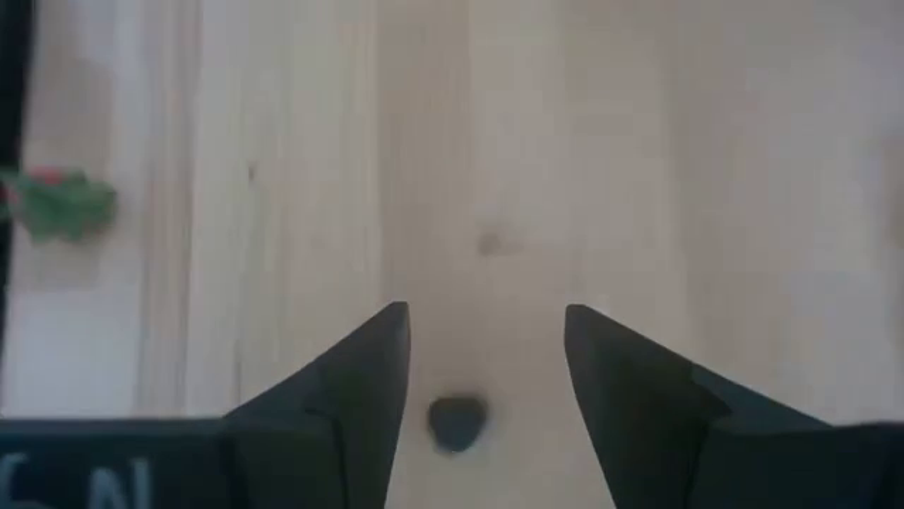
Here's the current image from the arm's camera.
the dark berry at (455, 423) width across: 27 mm
